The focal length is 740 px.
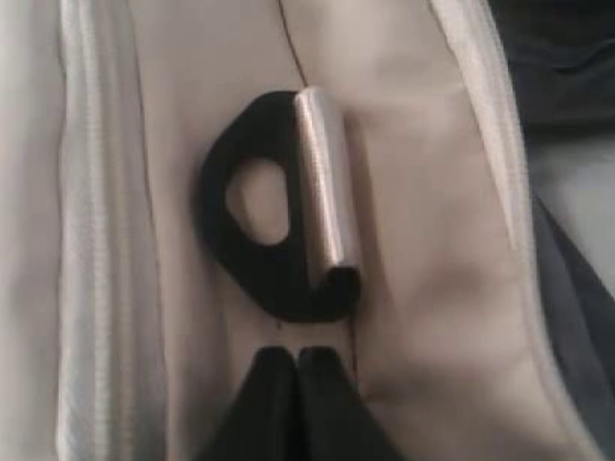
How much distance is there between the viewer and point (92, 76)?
13.6 centimetres

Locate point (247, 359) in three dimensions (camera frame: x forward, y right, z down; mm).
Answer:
(133, -11, 23)

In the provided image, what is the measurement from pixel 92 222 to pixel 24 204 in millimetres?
12

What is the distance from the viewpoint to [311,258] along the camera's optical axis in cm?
14.3

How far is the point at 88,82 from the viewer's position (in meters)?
0.136

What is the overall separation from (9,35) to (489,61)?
99 mm

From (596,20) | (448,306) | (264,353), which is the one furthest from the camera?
(596,20)

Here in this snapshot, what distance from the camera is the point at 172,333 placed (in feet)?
0.399

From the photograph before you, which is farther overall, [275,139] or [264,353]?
[275,139]

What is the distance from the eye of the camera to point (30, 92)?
0.133 meters

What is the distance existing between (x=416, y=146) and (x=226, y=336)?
0.193 feet

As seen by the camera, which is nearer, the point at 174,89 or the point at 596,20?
the point at 174,89

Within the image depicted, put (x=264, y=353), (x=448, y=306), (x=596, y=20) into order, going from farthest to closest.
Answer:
1. (x=596, y=20)
2. (x=448, y=306)
3. (x=264, y=353)

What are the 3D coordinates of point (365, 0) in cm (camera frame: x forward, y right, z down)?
(17.8, 1.4, -5.5)

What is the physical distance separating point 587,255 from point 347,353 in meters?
0.178

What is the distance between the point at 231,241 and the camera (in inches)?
5.42

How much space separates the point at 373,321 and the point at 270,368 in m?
0.042

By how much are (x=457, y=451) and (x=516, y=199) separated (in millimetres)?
49

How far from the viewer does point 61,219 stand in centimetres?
12.2

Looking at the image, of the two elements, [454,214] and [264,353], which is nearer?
[264,353]

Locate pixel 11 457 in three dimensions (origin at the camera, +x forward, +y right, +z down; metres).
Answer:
(0.104, -0.041, 0.032)

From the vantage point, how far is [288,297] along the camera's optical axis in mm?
139

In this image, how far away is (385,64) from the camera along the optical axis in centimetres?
16.9
